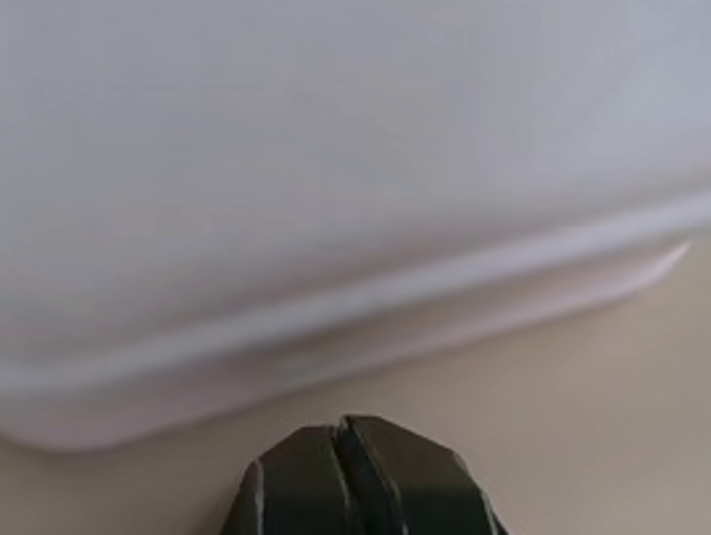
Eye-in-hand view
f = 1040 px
Query: Depth reading at the surface at 559,222?
Result: 91 millimeters
Query: Depth reading at the surface at 359,238?
Result: 81 millimeters
Query: Depth reading at the surface at 504,214?
Result: 89 millimeters
Query: Depth reading at the surface at 348,370?
Result: 92 millimeters
Query: Depth reading at the surface at 248,75?
Result: 84 millimeters
Query: Depth reading at the surface at 169,457?
Result: 89 millimeters
Query: I'd like the distance from the camera to the surface at 183,272.
Result: 77 millimeters
